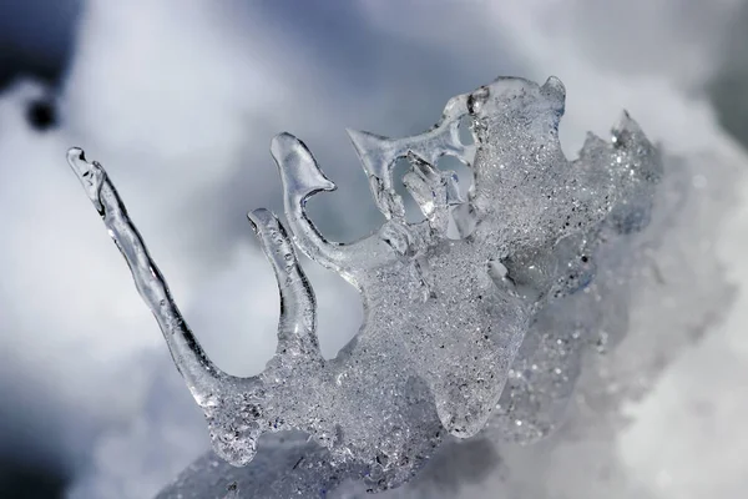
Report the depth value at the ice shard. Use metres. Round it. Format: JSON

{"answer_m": 0.18}

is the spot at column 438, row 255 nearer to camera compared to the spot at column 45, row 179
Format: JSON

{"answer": true}

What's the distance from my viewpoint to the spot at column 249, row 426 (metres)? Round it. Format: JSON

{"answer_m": 0.17}

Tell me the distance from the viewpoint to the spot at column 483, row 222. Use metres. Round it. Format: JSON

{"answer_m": 0.19}

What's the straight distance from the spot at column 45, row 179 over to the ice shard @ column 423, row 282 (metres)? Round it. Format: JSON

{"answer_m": 0.09}

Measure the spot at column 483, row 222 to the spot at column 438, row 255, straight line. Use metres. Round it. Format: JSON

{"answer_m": 0.01}

